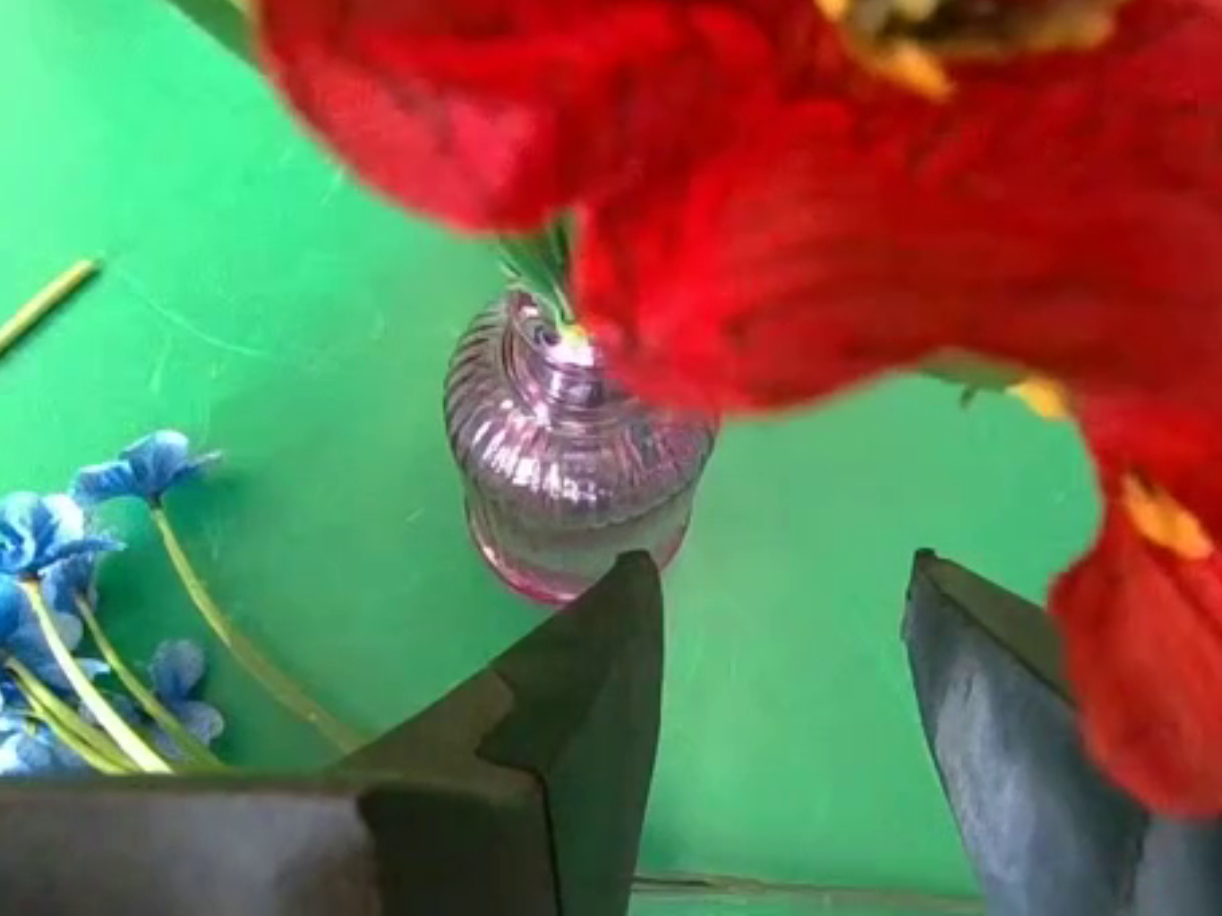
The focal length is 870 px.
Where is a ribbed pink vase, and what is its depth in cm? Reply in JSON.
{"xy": [581, 460], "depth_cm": 17.4}
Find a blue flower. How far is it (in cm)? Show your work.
Pixel: (38, 535)
Endpoints: (10, 495), (35, 574)
Size in the image = √((35 − 10)² + (574 − 495)²) = 83 px
Physical size ≈ 1.9 cm
Distance = focal length × physical size ÷ size in the image = 870 × 1.9 ÷ 83 = 19.9 cm
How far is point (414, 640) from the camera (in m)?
0.242
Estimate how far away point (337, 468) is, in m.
0.257
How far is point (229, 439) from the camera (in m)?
0.255
